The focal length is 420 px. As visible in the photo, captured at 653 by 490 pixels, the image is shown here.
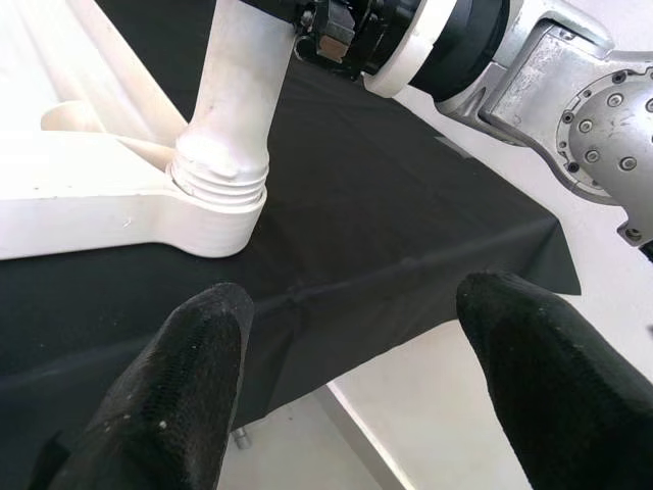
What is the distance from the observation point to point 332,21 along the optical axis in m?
0.143

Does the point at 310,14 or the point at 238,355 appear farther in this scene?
the point at 310,14

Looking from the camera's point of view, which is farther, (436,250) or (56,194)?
(436,250)

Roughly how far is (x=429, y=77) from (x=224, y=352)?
0.462 ft

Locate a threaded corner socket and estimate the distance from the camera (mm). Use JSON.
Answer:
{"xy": [219, 179], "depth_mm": 235}

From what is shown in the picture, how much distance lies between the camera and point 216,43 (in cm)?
20.4

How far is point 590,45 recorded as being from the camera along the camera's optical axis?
0.162 metres

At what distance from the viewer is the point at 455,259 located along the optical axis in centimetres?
38.9

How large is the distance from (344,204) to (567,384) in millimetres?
304

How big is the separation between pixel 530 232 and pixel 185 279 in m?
0.408

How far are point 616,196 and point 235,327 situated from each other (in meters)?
0.167

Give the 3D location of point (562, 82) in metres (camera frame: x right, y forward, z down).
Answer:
(0.093, 0.168, -0.065)

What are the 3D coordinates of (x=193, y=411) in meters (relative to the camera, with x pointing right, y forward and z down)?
(-0.021, 0.065, 0.026)

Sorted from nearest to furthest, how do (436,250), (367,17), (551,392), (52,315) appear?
1. (551,392)
2. (367,17)
3. (52,315)
4. (436,250)

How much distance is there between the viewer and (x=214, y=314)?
0.267ft

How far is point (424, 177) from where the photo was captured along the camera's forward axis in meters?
0.486

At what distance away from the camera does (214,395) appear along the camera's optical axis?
0.074 m

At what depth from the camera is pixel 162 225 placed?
24.8cm
